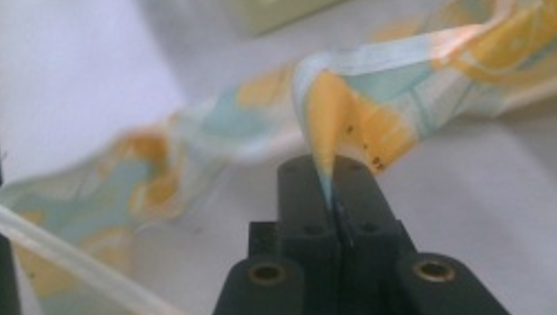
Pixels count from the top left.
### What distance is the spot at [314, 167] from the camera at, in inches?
Around 4.2 inches.

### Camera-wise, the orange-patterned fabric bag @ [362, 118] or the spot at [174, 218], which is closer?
The orange-patterned fabric bag @ [362, 118].

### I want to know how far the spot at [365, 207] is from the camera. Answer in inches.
It's 3.4 inches away.

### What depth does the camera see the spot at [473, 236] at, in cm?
Close to 15.0 centimeters.

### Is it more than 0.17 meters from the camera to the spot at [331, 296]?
Nope

